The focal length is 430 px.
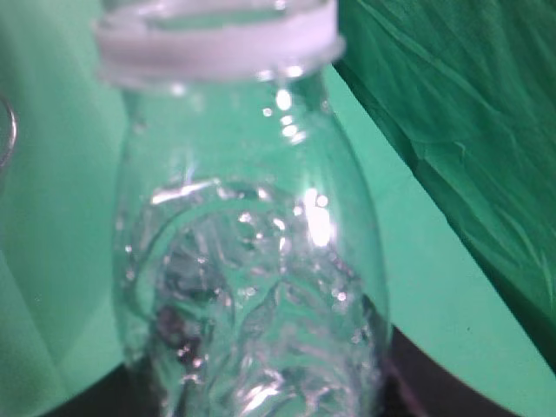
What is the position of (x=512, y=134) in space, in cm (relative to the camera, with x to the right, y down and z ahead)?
(21.6, -5.5, 40.0)

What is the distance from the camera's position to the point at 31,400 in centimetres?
20.0

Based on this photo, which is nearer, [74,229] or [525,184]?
[74,229]

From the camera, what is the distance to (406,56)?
1.444ft

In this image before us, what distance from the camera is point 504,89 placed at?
0.39 meters

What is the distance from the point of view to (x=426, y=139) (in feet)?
1.49

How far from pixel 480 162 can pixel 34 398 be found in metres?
0.41

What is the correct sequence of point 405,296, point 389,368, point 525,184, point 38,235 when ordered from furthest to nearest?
point 525,184 → point 405,296 → point 38,235 → point 389,368

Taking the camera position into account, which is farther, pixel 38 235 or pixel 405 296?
pixel 405 296

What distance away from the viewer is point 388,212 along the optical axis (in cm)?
39.9

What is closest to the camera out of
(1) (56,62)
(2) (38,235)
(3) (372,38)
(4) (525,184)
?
(2) (38,235)

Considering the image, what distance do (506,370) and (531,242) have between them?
123 millimetres

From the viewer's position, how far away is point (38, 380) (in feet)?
0.67

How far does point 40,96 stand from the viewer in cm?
28.0

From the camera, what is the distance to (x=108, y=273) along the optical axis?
0.25 metres

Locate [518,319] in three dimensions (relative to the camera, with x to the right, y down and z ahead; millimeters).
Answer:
(235, 124, 423)

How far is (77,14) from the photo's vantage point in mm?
331

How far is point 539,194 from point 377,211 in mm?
153

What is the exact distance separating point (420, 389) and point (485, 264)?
414mm

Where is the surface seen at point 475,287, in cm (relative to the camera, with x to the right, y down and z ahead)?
(18.6, 9.0, 40.7)

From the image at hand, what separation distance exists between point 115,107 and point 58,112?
0.04m

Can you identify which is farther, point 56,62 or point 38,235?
point 56,62
